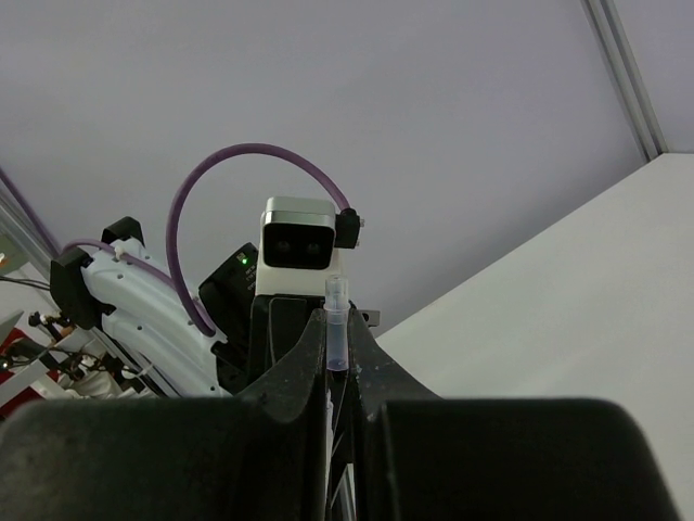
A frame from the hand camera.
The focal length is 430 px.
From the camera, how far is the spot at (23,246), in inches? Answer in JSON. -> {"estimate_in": 27.7}
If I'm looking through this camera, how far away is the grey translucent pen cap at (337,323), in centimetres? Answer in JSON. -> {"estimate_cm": 13.0}
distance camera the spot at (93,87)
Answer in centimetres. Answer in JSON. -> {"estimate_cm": 67.3}
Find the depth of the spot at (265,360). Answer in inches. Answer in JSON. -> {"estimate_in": 9.7}
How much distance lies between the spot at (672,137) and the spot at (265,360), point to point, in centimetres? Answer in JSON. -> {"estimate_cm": 83.5}
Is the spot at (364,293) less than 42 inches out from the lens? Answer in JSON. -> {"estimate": true}
